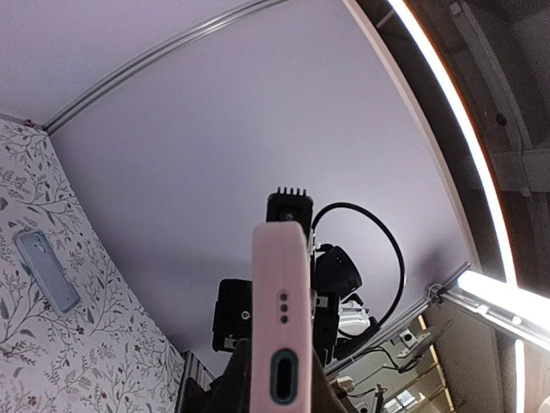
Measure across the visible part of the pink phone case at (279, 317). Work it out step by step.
Real size ≈ 1.3 cm
Endpoints: (252, 317), (310, 318)
Size in the image = √((310 − 252)² + (318 − 317)²) = 58 px
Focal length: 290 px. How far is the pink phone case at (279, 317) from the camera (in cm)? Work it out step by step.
Distance from the camera = focal length × real size / size in the image = 290 × 1.3 / 58 = 6.5 cm
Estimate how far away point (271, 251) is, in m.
0.073
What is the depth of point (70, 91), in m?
0.572
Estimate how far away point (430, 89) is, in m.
2.263
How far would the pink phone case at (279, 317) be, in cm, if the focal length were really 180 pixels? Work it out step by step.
Distance from the camera = focal length × real size / size in the image = 180 × 1.3 / 58 = 4.0 cm
